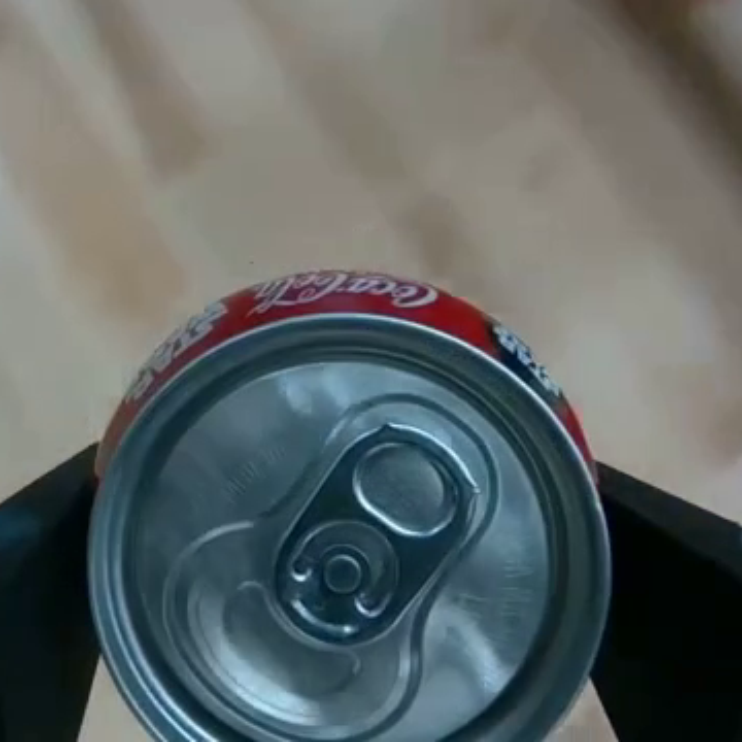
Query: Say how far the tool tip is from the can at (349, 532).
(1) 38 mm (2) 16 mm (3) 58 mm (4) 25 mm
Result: 1
